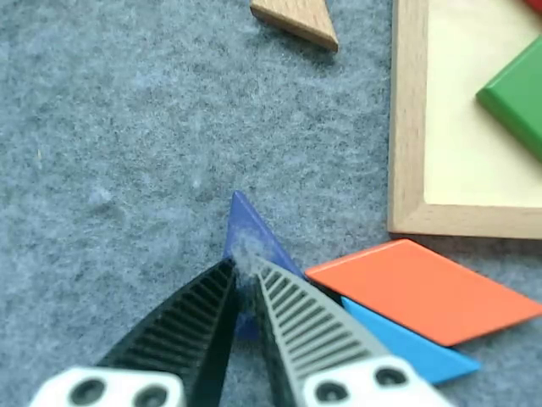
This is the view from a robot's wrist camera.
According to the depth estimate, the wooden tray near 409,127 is 122 millimeters from the camera.
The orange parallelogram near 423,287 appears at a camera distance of 119 millimeters.
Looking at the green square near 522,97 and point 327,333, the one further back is the green square near 522,97.
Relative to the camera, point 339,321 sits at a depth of 93 millimeters.
